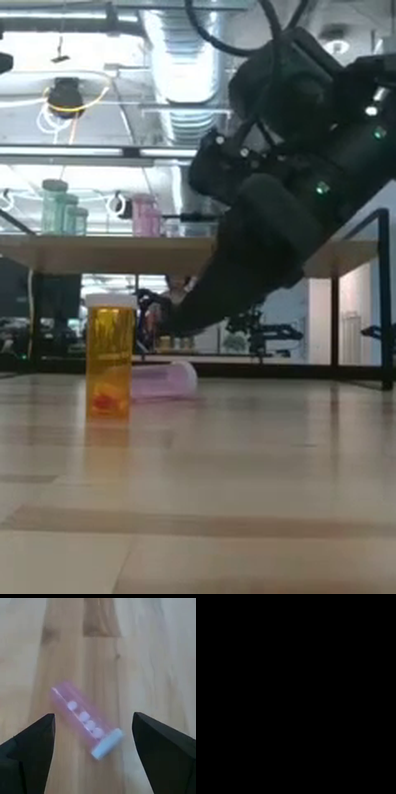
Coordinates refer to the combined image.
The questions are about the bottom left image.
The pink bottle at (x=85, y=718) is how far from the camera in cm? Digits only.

15.9

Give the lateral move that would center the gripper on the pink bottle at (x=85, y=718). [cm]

left: 0.3

